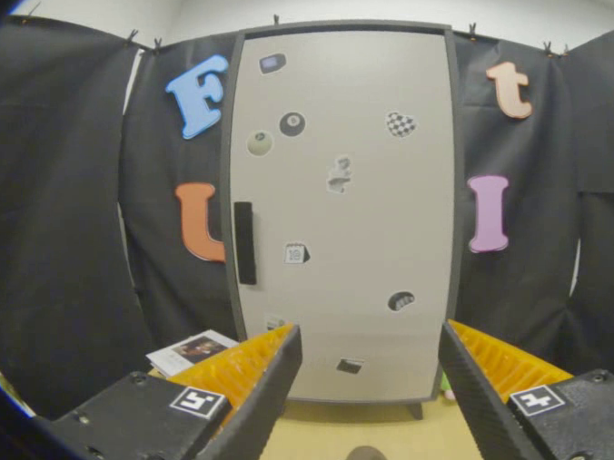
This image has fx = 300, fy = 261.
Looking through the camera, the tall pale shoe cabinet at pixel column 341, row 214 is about 24.3 inches away.
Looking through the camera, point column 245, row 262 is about 26.2 inches away.
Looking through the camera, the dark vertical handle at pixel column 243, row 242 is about 26.0 inches away.
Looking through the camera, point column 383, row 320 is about 25.1 inches away.
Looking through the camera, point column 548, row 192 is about 44.9 inches away.
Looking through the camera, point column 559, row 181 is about 43.8 inches away.
